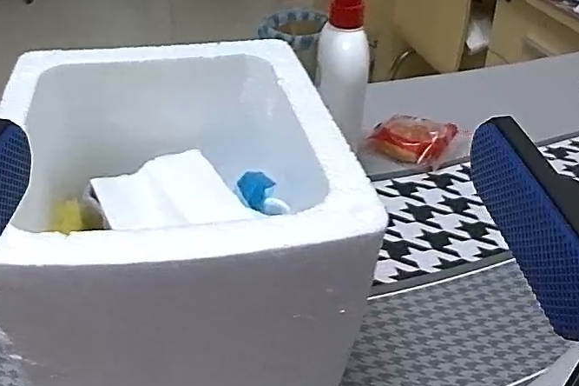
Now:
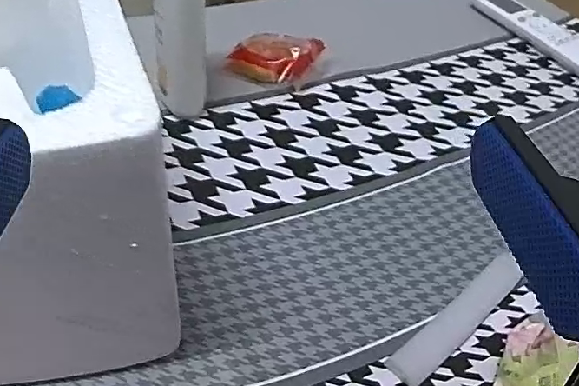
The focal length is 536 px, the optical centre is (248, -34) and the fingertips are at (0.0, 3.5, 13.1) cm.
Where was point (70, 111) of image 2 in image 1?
[315, 211]
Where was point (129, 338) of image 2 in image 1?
[301, 384]
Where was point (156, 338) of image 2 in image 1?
[321, 385]
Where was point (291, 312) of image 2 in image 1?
[428, 365]
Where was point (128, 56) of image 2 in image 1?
[351, 162]
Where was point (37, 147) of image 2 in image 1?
[293, 245]
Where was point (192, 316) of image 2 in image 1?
[346, 366]
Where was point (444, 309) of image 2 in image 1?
[552, 364]
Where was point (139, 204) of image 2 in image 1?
[355, 283]
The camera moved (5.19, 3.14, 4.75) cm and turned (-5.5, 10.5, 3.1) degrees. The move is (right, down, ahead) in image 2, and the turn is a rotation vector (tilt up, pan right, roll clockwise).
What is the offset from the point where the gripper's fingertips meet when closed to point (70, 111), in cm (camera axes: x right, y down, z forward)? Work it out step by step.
In image 1: (315, 211)
Lens distortion: too large to triangulate
Depth ≈ 16.0 cm
Right of the camera ≈ -5.7 cm
Down from the camera ≈ 4.6 cm
From the fingertips = (right, down, depth) − fingertips = (-5.7, 4.6, 16.0) − (0.0, 3.5, 13.1) = (-5.7, 1.1, 2.9) cm
Would closing now pinch that exact spot? no
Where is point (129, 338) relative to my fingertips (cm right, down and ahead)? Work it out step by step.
In image 1: (301, 384)
Lens distortion: too large to triangulate
Depth ≈ 19.6 cm
Right of the camera ≈ -5.4 cm
Down from the camera ≈ 16.9 cm
From the fingertips = (right, down, depth) − fingertips = (-5.4, 16.9, 19.6) − (0.0, 3.5, 13.1) = (-5.4, 13.4, 6.5) cm
Would closing now pinch that exact spot? no
